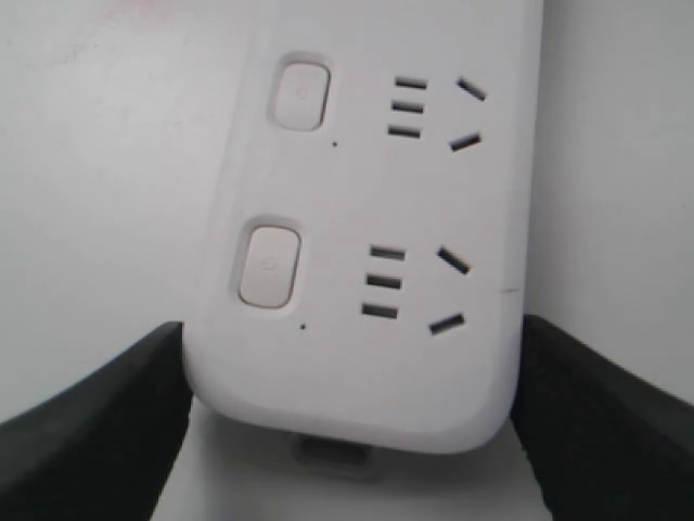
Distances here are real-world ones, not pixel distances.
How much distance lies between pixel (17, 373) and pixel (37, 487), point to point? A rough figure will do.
About 0.09 meters, straight-line.

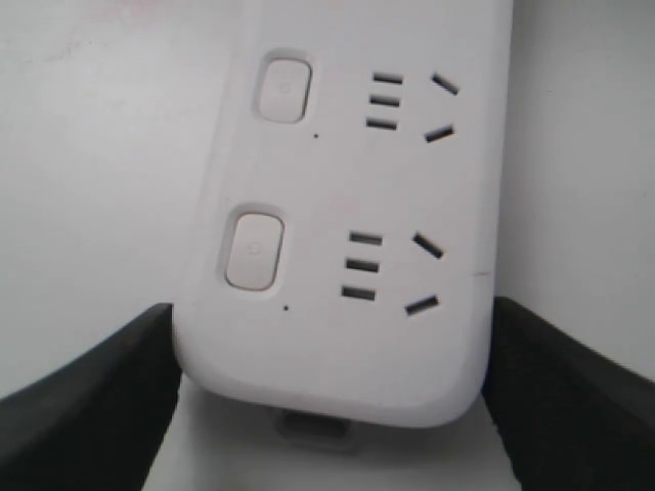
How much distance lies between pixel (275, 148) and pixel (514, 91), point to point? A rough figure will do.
About 0.08 meters, straight-line.

